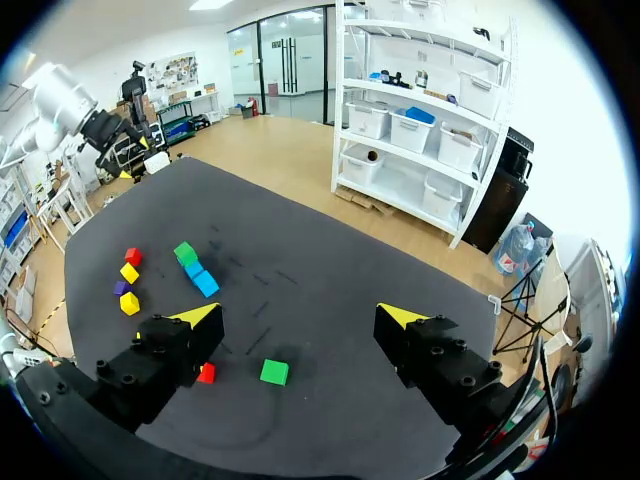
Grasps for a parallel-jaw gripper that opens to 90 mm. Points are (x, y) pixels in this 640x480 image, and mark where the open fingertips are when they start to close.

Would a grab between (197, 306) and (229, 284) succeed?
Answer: No

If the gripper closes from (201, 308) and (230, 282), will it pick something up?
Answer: No

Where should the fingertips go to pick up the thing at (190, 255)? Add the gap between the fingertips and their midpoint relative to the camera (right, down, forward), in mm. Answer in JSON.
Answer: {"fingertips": [[172, 269], [212, 262]], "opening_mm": 88, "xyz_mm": [-214, 61, 349]}

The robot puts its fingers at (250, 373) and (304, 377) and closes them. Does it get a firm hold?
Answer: Yes

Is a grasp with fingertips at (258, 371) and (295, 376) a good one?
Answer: Yes

